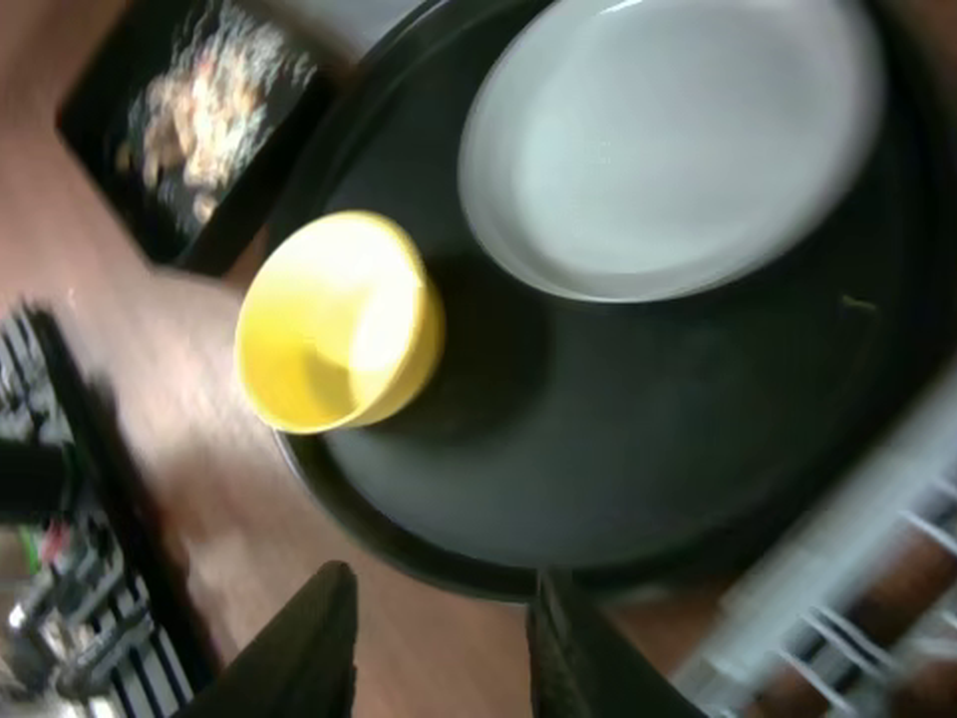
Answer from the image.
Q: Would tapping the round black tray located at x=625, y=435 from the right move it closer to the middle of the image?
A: Yes
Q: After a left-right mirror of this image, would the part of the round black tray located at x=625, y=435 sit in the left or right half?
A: Left
